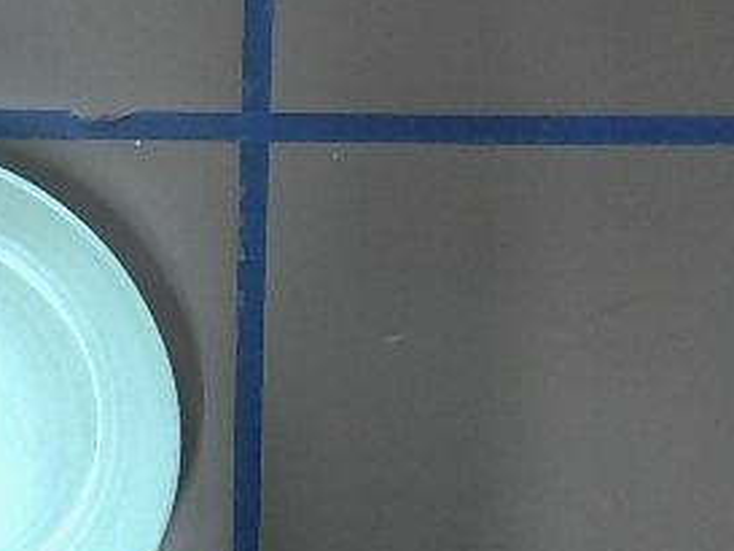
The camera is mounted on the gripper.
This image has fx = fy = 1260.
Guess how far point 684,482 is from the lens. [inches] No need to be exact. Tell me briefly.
It's about 19 inches away.

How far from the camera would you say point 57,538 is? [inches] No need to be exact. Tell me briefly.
I'd estimate 17 inches.

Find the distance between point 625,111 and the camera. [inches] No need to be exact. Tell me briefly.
Maybe 18 inches.

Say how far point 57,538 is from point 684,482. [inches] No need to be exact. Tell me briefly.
About 9 inches apart.

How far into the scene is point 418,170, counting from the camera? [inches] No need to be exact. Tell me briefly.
The depth is 18 inches.

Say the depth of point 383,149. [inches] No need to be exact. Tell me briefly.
Roughly 18 inches from the viewpoint.

